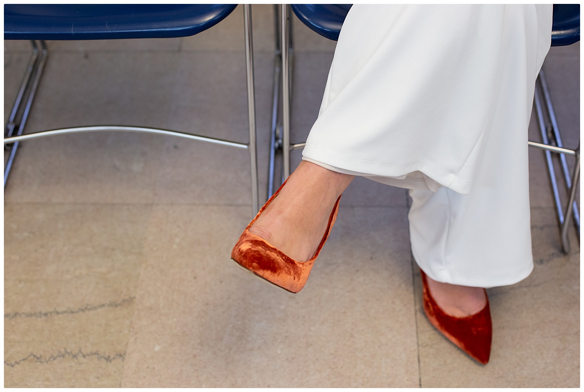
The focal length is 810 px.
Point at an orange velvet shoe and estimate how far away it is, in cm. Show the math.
Pixel: (273, 257)
Endpoints: (232, 259), (320, 251)
Apparent span = √((320 − 232)² + (259 − 251)²) = 88 px
Real span ≈ 10.5 cm
Depth = focal length × real span ÷ apparent span = 810 × 10.5 ÷ 88 = 96.6 cm
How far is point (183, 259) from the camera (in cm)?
132.3
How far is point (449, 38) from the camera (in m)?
0.943
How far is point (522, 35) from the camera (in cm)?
96.8
